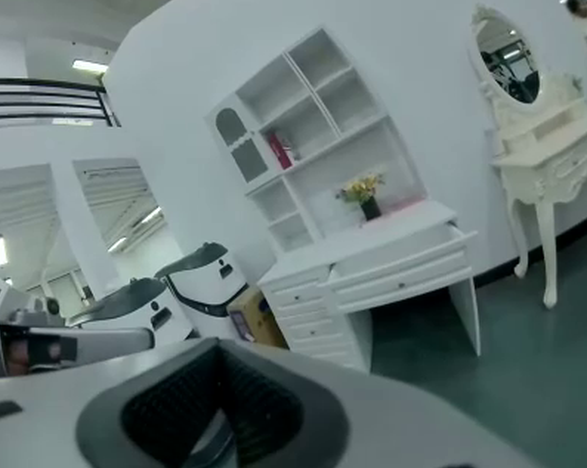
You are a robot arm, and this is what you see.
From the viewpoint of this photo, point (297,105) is 1.28m away.
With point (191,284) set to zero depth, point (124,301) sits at -0.52m.
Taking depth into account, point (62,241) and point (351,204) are 4.80m apart.
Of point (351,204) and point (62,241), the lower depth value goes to point (351,204).
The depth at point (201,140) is 1.72m.
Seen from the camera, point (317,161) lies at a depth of 1.55m.
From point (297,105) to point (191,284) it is 1.35m.
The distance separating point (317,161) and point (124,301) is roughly 1.46m.
